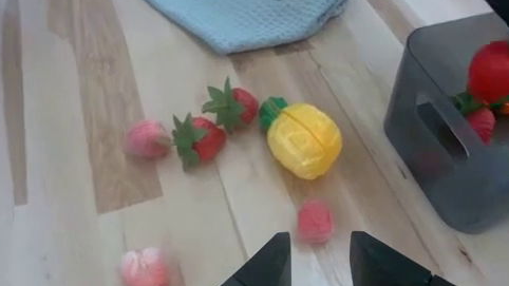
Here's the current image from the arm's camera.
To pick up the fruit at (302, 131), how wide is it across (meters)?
Around 0.046m across.
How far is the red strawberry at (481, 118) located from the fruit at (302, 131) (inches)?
They're about 6.0in apart.
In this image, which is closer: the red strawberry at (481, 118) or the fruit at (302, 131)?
I'd say the fruit.
